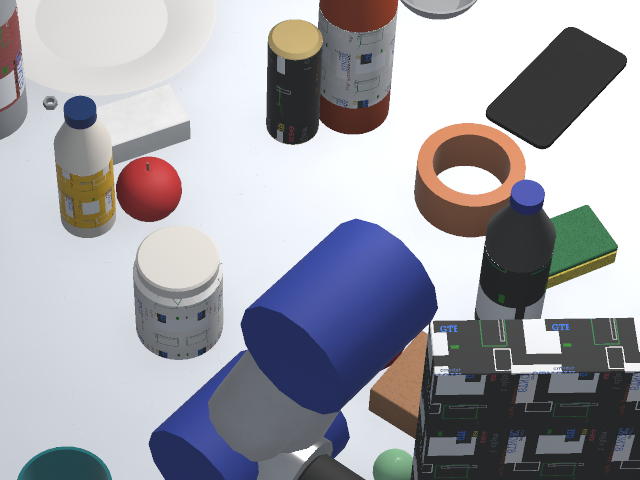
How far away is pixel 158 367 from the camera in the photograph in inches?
81.69

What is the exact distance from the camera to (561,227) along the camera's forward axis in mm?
2159

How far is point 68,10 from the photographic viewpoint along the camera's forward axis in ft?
7.69

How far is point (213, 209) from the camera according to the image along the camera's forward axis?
219.2cm

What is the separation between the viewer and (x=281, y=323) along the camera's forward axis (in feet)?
5.33

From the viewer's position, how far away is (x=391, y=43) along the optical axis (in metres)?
2.18

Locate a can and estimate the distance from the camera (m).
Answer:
(293, 81), 2.166 m

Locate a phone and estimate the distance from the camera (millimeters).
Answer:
[556,87], 2294 millimeters

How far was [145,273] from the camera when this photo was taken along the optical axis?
78.90 inches

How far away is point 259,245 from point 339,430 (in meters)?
0.32

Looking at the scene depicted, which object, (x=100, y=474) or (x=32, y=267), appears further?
(x=32, y=267)

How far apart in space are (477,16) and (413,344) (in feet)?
1.51

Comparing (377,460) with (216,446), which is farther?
(377,460)

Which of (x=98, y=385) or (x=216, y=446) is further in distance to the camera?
(x=98, y=385)

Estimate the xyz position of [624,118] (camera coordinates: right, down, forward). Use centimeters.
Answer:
(31.1, -12.4, 228.2)

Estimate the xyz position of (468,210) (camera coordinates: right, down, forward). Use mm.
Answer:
(143, -28, 2148)

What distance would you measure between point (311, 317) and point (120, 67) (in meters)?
0.75

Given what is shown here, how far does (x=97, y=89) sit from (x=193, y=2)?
158 mm

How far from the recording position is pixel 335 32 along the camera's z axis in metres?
2.15
